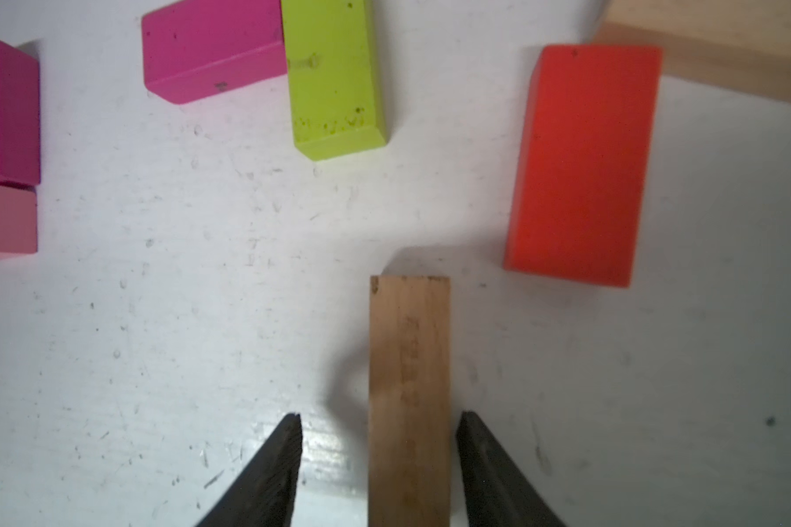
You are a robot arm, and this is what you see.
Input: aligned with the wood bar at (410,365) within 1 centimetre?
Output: no
